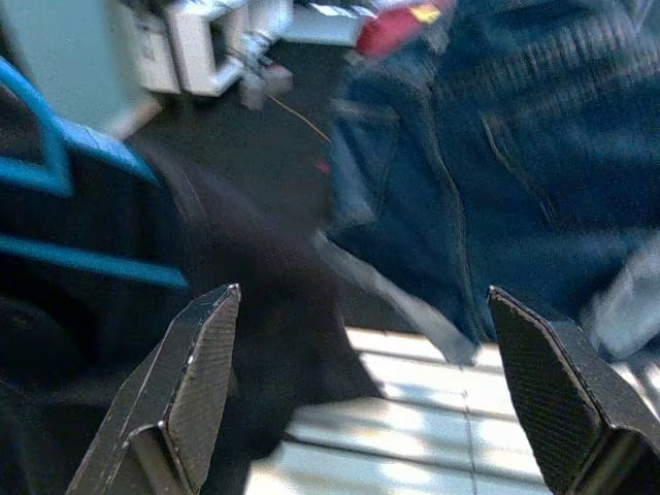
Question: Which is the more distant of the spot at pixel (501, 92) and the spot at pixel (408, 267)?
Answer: The spot at pixel (408, 267)

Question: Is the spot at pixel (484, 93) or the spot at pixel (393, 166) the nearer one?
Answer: The spot at pixel (484, 93)

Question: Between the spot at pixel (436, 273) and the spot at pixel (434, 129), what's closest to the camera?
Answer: The spot at pixel (434, 129)

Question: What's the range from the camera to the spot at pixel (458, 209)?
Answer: Approximately 32.1 centimeters

